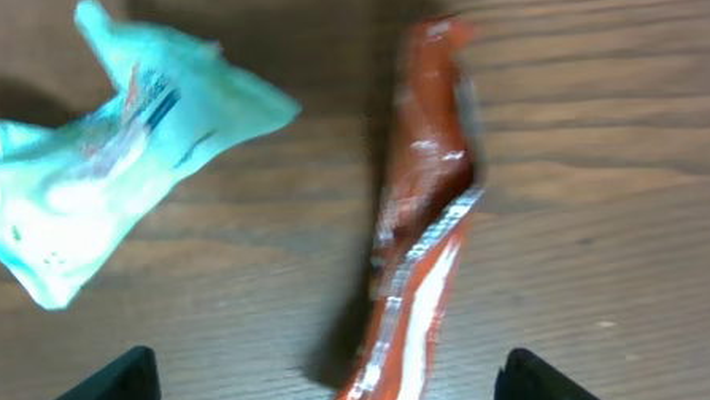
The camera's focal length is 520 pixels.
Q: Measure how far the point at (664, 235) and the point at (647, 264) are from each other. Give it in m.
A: 0.015
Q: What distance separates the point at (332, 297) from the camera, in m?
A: 0.213
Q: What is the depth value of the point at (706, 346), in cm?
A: 22.8
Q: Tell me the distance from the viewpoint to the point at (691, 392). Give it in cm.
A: 22.7
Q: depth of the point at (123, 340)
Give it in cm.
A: 20.5
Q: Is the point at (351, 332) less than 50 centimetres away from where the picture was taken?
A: Yes
